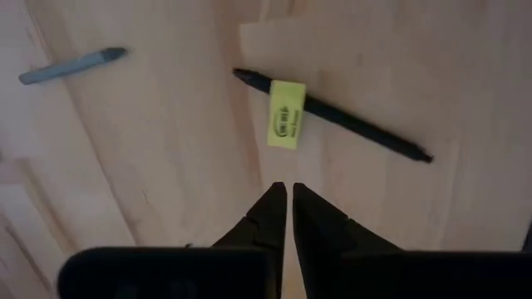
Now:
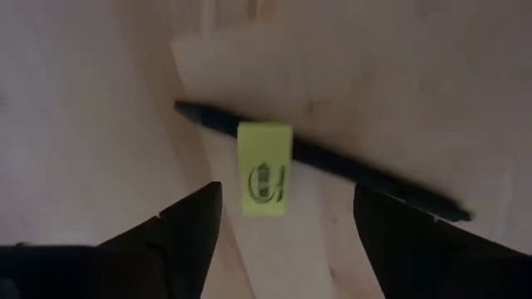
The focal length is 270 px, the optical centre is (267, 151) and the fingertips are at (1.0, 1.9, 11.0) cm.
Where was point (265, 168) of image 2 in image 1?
[285, 110]
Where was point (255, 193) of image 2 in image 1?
[277, 129]
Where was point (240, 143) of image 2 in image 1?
[271, 96]
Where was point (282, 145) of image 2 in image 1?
[297, 96]
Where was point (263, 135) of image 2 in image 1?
[285, 87]
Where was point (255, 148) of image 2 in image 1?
[280, 96]
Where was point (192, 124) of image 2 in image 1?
[243, 84]
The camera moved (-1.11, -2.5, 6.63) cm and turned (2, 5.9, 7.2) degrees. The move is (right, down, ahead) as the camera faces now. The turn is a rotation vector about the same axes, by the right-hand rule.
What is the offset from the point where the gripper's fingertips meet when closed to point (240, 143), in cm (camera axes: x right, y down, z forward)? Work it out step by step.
In image 1: (271, 96)
Lens distortion: small
Corrected for the turn = (271, 96) rotated by (-2, -5.9, -7.2) degrees = (237, 107)
Shift in y = 107 - 143 = -36 px
Pixels from centre = 107 - 151 = -44 px
Depth = (focal length × move down - pixels from centre × move ahead) / shift = (270 × (-2.5) - (-44) × 6.63) / (-36) = (-675 - (-291.72)) / (-36) = -383.28 / (-36) = 10.6 cm
Right of the camera = (x - centre x) × depth / focal length = (240 - 267) × 10.6 / 270 = -1.1 cm
Down from the camera = (y - centre y) × depth / focal length = (143 - 151) × 10.6 / 270 = -0.3 cm
Offset = (right, down, depth) - fingertips = (-1.1, -0.3, 10.6) - (1.0, 1.9, 11.0) = (-2.1, -2.2, -0.4) cm
Between the fingers? no
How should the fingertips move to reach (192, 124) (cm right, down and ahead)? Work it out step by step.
In image 1: (243, 84)
Lens distortion: small
Corrected for the turn = (243, 84) rotated by (-2, -5.9, -7.2) degrees = (207, 98)
Shift in y = 98 - 124 = -26 px
Pixels from centre = 98 - 151 = -53 px
Depth = (focal length × move down - pixels from centre × move ahead) / shift = (270 × (-2.5) - (-53) × 6.63) / (-26) = (-675 - (-351.39)) / (-26) = -323.61 / (-26) = 12.4 cm
Right of the camera = (x - centre x) × depth / focal length = (192 - 267) × 12.4 / 270 = -3.4 cm
Down from the camera = (y - centre y) × depth / focal length = (124 - 151) × 12.4 / 270 = -1.2 cm
Offset = (right, down, depth) - fingertips = (-3.4, -1.2, 12.4) - (1.0, 1.9, 11.0) = (-4.4, -3.1, 1.4) cm
Between the fingers? no
